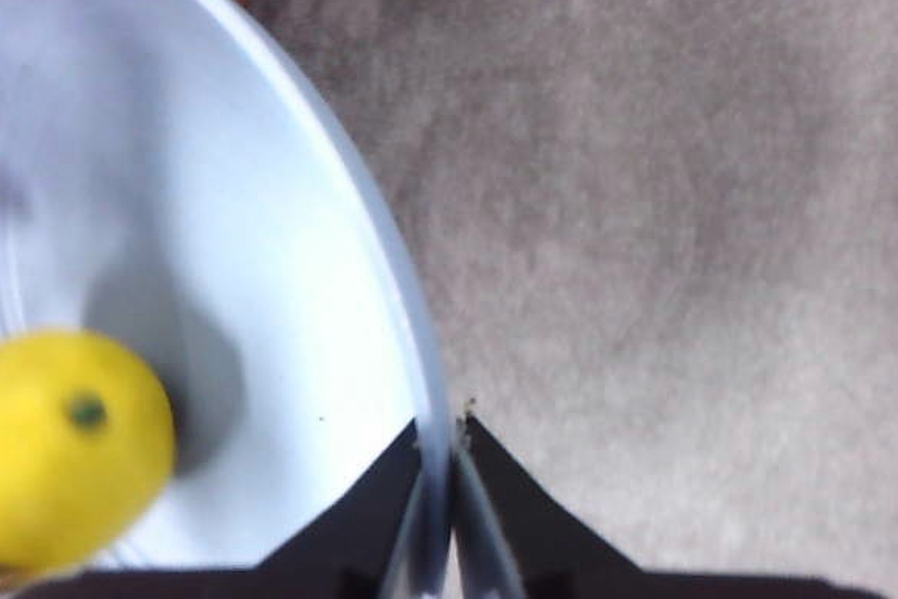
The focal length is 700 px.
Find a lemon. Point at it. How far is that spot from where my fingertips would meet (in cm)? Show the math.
Where the fingertips would meet: pixel (442, 433), depth ≈ 13.4 cm
Lemon: pixel (53, 416), depth ≈ 16.5 cm
Forward = object depth - fingertip depth = 16.5 - 13.4 = 3.1 cm
Right of the fingertips ≈ -9.1 cm
Down from the fingertips ≈ 0.2 cm
Total distance = √(forward² + right² + down²) = √(3.1² + (-9.1)² + 0.2²) = 9.6 cm
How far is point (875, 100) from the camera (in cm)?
19.1
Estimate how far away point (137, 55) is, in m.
0.159
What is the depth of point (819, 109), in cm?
19.8
